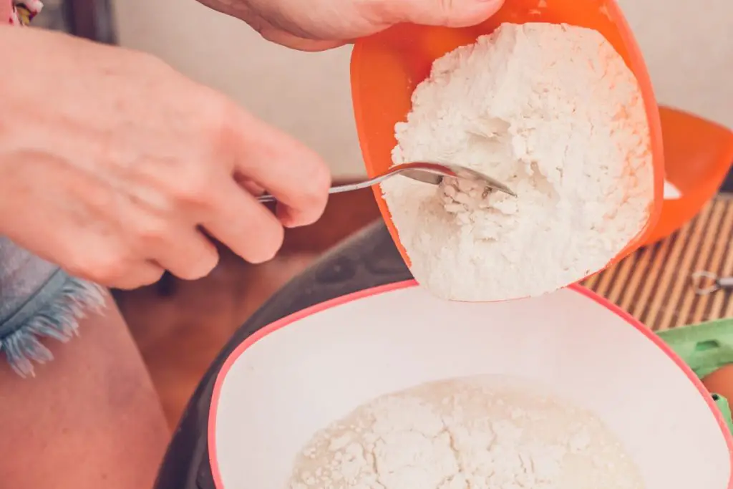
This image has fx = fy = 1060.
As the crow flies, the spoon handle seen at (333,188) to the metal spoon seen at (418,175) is 6.7 centimeters.
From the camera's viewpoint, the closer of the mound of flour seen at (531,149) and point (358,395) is the mound of flour seen at (531,149).
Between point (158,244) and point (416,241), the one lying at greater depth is point (416,241).
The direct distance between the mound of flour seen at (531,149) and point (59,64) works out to 22.2 centimeters.
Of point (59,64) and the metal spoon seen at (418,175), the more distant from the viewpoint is the metal spoon seen at (418,175).
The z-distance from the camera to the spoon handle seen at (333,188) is 48.5 centimeters.
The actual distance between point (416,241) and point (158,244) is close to 15.3 centimeters.
